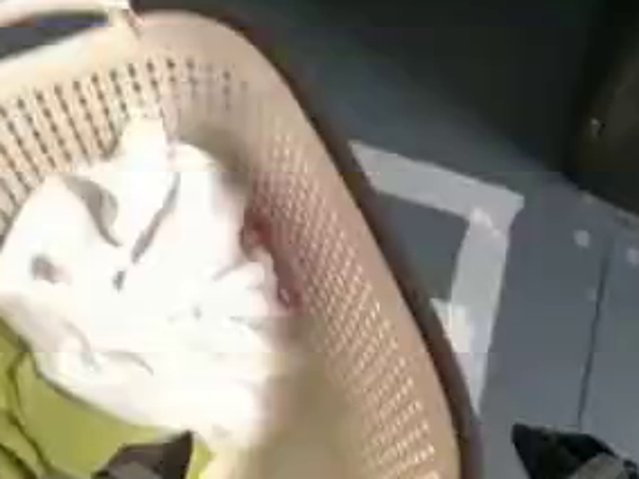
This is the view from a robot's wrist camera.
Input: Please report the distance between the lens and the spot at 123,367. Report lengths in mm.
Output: roughly 477 mm
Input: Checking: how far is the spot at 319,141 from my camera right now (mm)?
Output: roughly 437 mm
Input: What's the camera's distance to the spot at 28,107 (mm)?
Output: roughly 505 mm
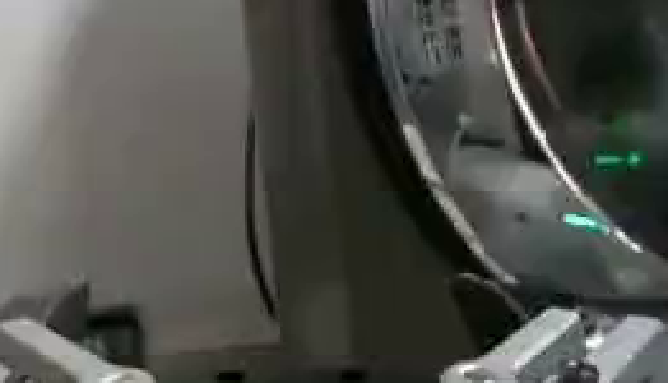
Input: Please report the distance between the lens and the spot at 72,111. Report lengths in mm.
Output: roughly 1234 mm
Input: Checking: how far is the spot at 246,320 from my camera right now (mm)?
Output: roughly 1311 mm
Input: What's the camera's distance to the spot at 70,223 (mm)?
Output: roughly 1266 mm
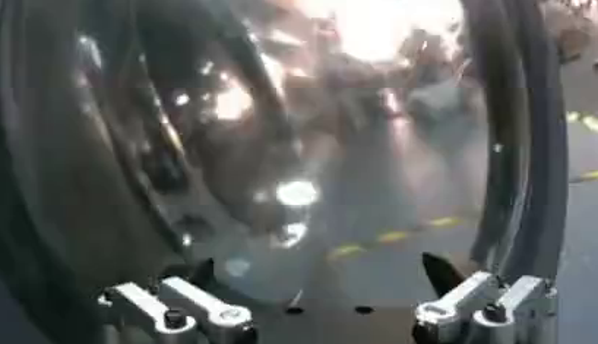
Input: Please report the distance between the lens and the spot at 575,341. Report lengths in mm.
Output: roughly 754 mm
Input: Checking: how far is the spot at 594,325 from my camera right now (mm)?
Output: roughly 774 mm
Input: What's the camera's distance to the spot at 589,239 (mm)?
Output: roughly 1049 mm
